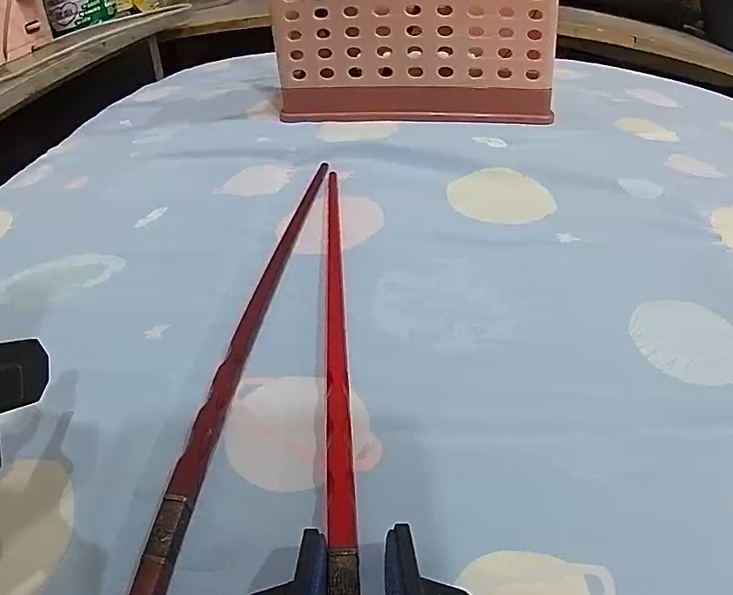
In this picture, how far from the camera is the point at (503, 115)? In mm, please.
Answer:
I'd say 344 mm.
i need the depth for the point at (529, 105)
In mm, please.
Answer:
About 342 mm.
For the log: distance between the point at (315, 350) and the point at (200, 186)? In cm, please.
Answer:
Looks like 15.6 cm.
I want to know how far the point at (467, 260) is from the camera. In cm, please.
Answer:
It's 21.3 cm away.
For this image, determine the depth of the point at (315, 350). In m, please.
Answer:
It's 0.177 m away.
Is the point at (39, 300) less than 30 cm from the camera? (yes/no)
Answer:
yes
